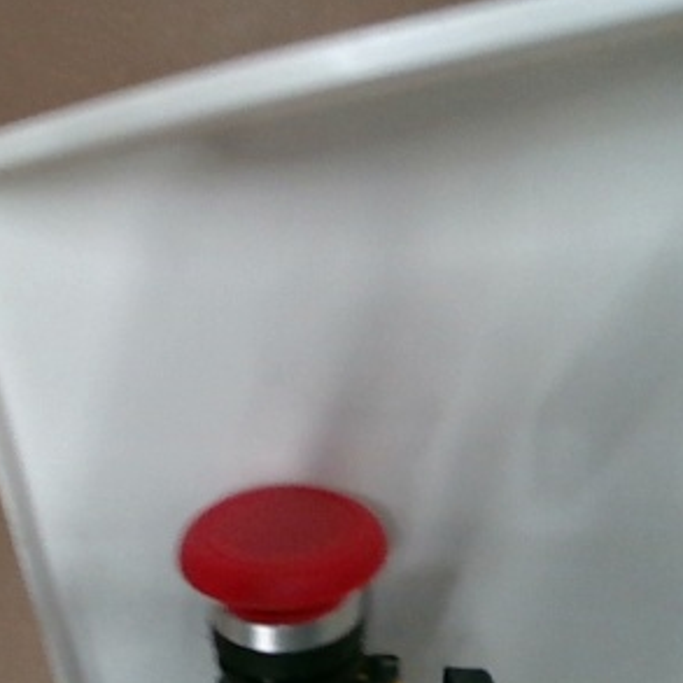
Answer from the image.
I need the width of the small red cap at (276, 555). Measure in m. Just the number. 0.040
